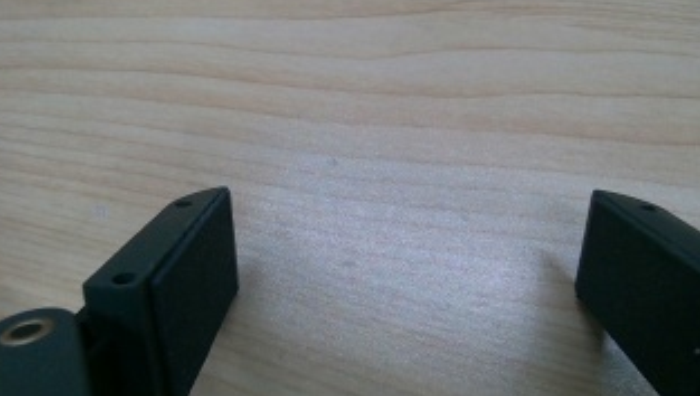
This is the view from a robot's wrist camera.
The actual distance between the surface at <41, 81> and the surface at <689, 242> is close to 0.15 m.
The z-distance from the camera to the surface at <410, 12> is 0.14 m.
The distance between the lens and the surface at <363, 48> is 0.13 m.
Weighing the surface at <41, 81> against the surface at <191, 220> for camera distance, the nearer is the surface at <191, 220>.
In this image, the surface at <285, 168> is behind the surface at <636, 323> by roughly 0.04 m.
The 3D distance between the surface at <285, 168> and the surface at <636, 323> comes to 0.08 m.
The segment joining the surface at <191, 220> and the surface at <410, 12> has a length of 0.10 m.
Looking through the camera, the surface at <689, 242> is about 0.07 m away.
